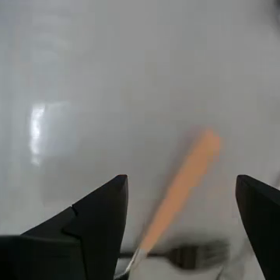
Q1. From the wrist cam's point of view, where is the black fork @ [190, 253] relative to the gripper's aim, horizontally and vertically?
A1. 2.1 centimetres right / 13.6 centimetres down

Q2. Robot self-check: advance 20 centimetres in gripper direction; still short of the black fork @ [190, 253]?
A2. no

